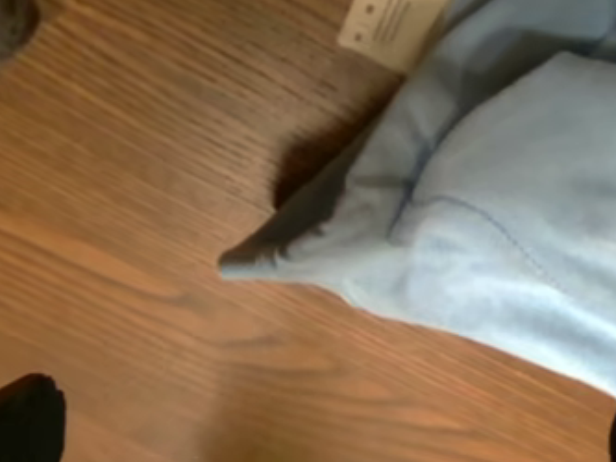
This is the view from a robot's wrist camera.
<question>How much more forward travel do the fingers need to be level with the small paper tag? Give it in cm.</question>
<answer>10.0</answer>
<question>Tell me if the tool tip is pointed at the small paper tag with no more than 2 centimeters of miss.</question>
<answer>No.</answer>
